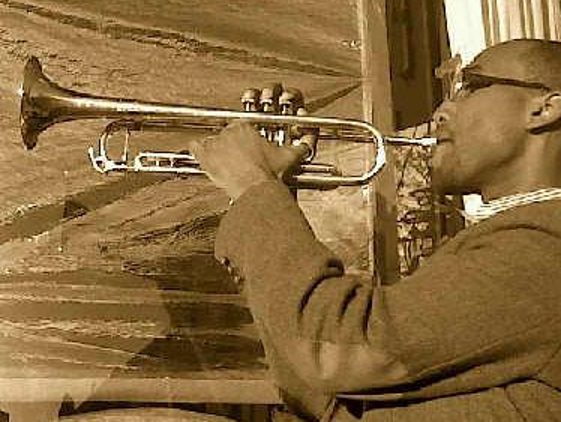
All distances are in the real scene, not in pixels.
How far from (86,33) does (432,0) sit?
2.88ft

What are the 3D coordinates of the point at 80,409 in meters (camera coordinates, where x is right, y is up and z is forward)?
(-0.37, -0.37, 2.11)

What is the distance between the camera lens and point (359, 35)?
2393 millimetres

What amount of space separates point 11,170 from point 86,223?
171 mm

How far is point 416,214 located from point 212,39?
0.54 metres

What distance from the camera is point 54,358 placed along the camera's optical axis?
2.08m

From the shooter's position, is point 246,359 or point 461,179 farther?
point 246,359

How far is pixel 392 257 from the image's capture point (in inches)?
90.9

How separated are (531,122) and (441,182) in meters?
0.14

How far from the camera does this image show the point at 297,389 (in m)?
1.49

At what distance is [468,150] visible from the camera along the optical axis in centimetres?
153

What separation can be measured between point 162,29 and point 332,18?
0.36 meters

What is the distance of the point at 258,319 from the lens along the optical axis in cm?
131

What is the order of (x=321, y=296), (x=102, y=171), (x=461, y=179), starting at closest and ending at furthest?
(x=321, y=296) → (x=461, y=179) → (x=102, y=171)

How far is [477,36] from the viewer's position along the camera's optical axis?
7.83ft

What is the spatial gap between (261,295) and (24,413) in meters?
0.97

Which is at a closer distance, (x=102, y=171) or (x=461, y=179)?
(x=461, y=179)

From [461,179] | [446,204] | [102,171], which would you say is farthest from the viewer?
[446,204]

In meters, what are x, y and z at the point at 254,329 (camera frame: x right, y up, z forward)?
(-0.05, -0.23, 2.19)

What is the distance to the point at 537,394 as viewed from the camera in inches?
51.3

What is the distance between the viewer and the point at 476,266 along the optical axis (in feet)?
4.25

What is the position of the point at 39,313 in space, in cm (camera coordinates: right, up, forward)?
(-44, -19, 208)

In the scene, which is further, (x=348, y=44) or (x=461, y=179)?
(x=348, y=44)
